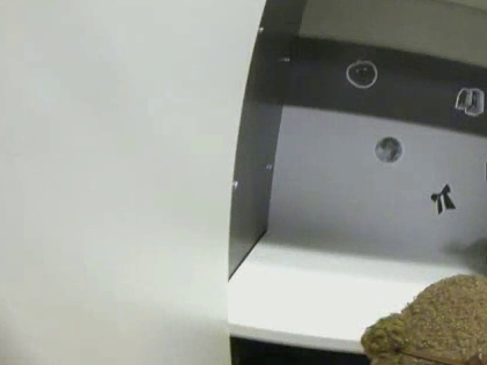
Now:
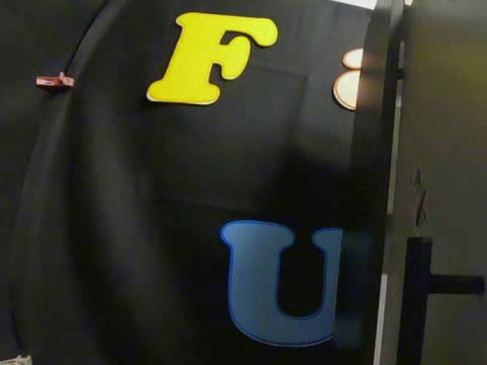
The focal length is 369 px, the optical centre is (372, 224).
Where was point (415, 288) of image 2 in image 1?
moved
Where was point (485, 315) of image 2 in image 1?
moved
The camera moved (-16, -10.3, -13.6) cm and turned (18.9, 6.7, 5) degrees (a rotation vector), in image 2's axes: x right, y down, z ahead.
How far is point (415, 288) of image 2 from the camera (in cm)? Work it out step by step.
Match in image 1: it moved, so can't triangulate
Depth ~ 16.2 cm
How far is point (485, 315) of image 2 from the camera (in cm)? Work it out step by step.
Match in image 1: it moved, so can't triangulate
Depth ~ 15.8 cm
